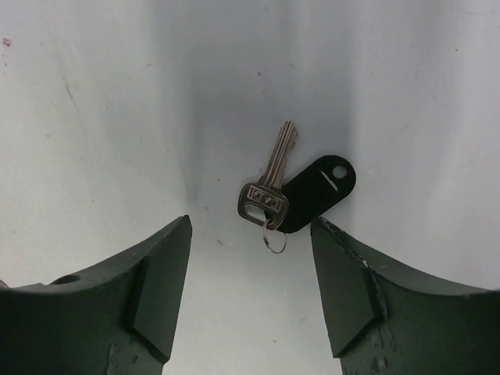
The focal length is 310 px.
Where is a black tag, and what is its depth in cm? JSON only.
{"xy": [326, 181], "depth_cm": 14.3}
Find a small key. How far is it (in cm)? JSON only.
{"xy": [262, 194], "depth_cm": 14.6}
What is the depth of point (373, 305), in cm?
7.5
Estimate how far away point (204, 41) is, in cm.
13.4
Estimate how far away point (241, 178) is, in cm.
15.2
